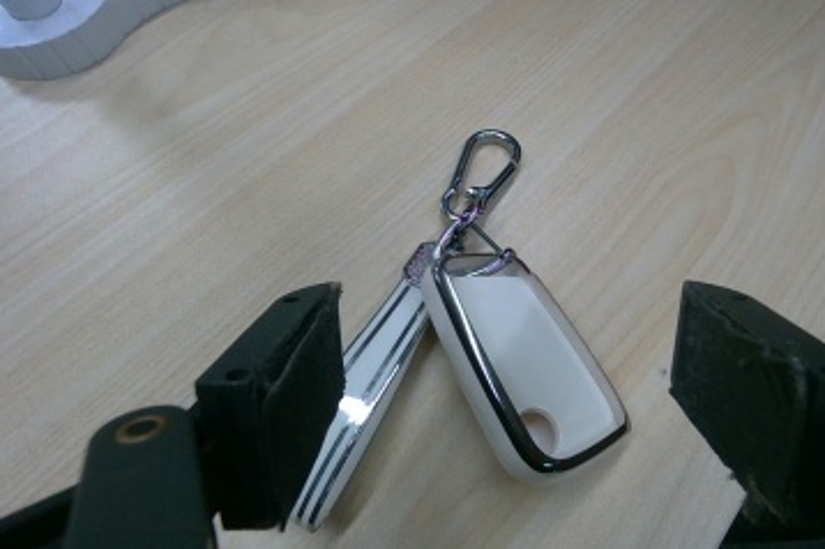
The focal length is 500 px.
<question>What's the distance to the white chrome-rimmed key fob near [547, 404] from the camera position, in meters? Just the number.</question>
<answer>0.130</answer>
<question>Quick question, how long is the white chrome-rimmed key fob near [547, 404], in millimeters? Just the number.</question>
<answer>67</answer>
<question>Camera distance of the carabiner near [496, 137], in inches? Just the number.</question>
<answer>7.7</answer>
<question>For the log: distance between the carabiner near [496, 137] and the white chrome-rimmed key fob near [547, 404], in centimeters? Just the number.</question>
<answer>11.0</answer>
